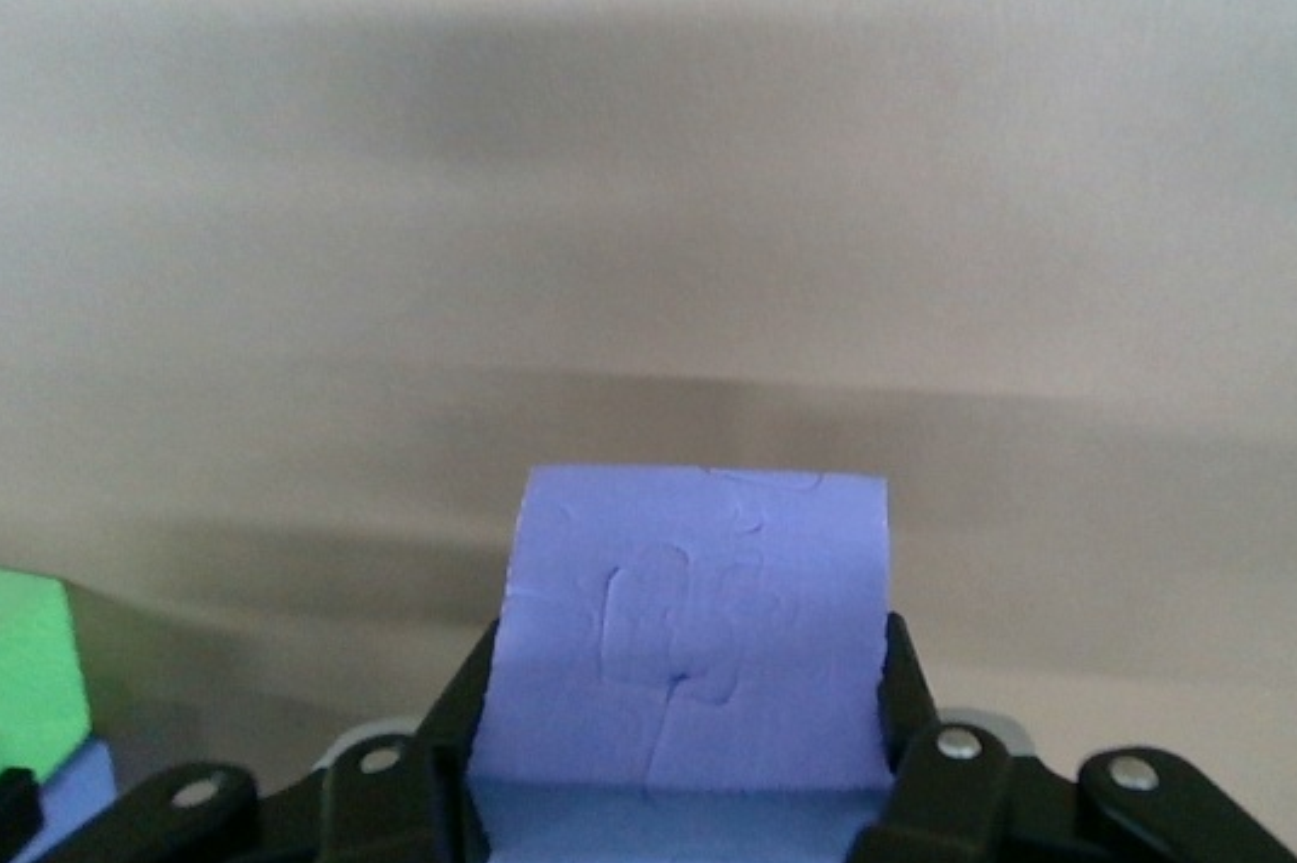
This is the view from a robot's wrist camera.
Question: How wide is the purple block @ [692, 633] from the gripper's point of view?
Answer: about 5.5 centimeters

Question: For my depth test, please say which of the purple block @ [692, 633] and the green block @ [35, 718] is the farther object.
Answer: the green block

